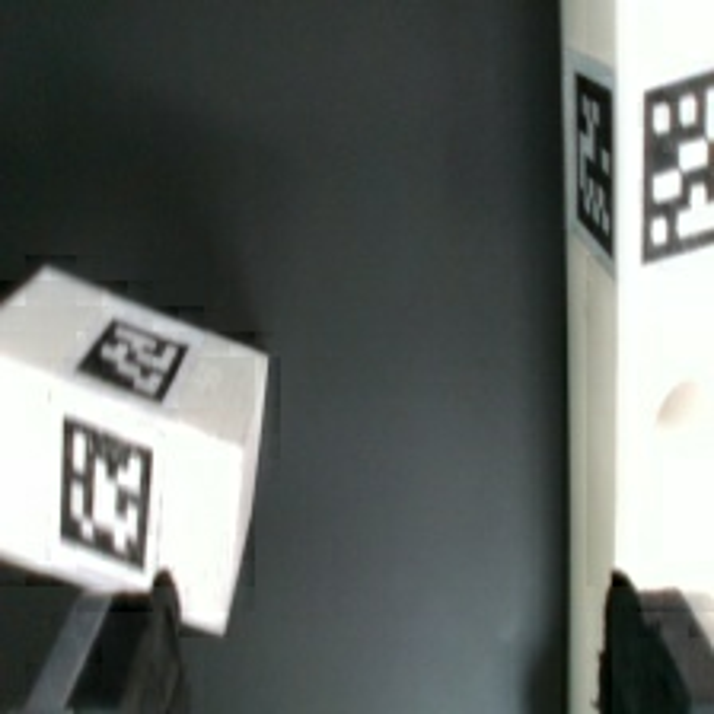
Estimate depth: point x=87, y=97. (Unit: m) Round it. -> 0.13
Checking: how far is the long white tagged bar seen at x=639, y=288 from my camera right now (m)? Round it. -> 0.10
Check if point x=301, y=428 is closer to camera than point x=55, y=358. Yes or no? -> no
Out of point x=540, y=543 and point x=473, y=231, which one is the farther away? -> point x=540, y=543
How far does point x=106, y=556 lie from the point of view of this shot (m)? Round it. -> 0.12
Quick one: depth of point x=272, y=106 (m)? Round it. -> 0.13
